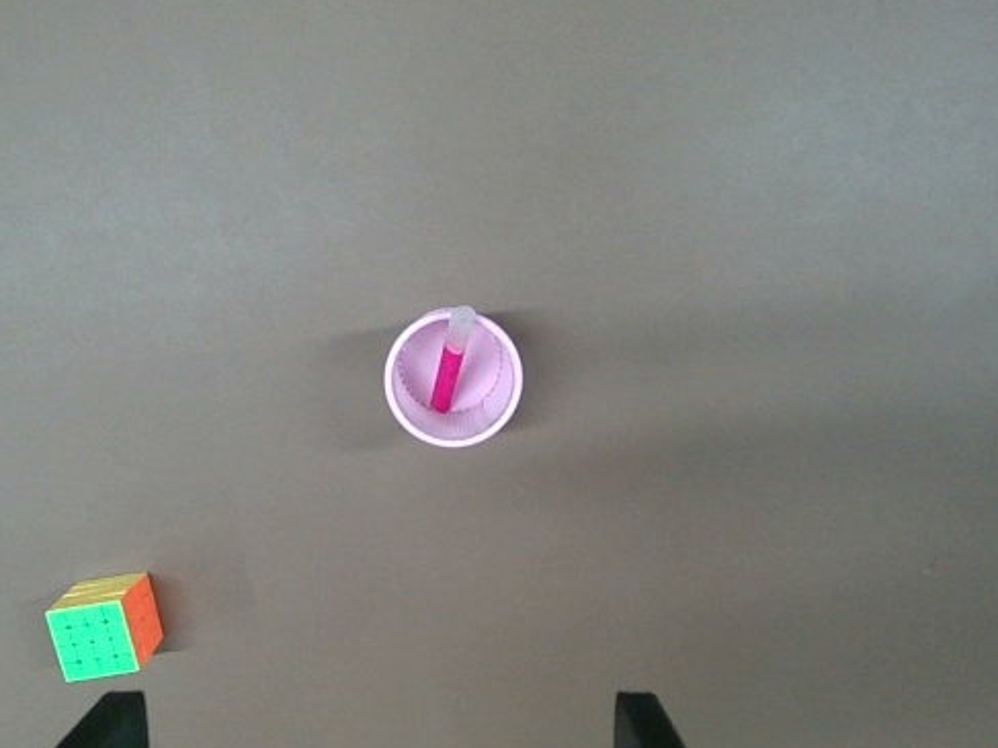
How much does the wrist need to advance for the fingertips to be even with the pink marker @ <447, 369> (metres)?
0.401 m
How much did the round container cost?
The photo can't tell us what the container cost.
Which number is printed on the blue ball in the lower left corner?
It's a puzzle cube, not a ball.
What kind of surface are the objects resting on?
A plain greyish-brown surface.
